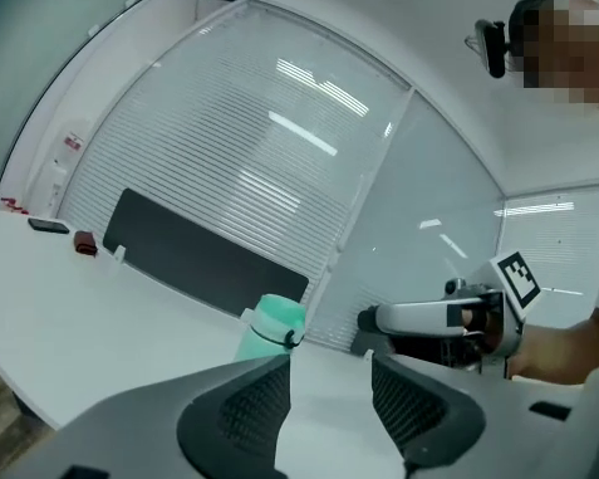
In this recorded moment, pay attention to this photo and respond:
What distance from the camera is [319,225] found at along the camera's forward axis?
0.786 metres

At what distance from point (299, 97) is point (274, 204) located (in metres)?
0.543

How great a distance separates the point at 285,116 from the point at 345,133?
287 millimetres

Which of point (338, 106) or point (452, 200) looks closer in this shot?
point (338, 106)

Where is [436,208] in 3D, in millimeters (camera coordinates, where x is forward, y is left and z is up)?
(918, -772, 203)

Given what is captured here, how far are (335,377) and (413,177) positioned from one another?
1016mm

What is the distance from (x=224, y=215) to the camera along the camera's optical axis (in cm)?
72.1

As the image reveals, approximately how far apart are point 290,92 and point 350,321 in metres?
1.103

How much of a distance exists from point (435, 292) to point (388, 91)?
1.234 meters

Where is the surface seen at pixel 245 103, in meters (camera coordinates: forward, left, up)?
(0.768, 0.253, 0.598)

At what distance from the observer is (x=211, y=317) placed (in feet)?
1.915

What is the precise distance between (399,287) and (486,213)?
41.04 inches

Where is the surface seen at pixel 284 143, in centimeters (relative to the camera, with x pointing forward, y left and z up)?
(78.7, 7.2, 40.5)

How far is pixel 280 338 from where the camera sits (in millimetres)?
188

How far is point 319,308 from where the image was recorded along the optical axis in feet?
2.490

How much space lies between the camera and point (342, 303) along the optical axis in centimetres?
77.9

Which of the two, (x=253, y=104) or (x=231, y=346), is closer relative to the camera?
(x=231, y=346)

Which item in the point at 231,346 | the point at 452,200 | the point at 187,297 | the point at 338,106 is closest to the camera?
the point at 231,346

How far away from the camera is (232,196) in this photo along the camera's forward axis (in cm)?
73.3

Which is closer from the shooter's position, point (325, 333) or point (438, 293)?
point (325, 333)

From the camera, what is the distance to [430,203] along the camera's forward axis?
0.911 m

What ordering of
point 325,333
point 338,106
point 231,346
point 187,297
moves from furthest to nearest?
1. point 338,106
2. point 325,333
3. point 187,297
4. point 231,346

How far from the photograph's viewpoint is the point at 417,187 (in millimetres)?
901
